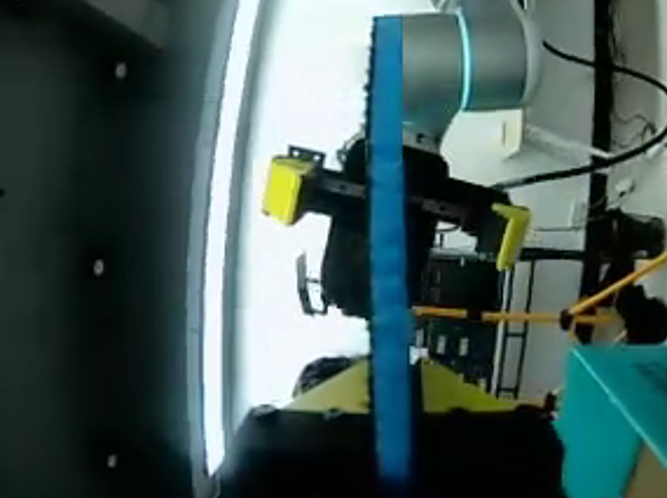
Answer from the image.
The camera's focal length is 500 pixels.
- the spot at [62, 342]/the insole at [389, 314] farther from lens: The spot at [62, 342]
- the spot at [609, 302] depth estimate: 2.3 metres
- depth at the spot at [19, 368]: 2.5 metres
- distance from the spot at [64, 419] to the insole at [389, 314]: 3.5 metres
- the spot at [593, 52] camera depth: 2.8 metres
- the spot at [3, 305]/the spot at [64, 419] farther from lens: The spot at [64, 419]
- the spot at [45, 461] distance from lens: 2.6 metres
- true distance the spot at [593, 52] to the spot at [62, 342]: 4.0 metres
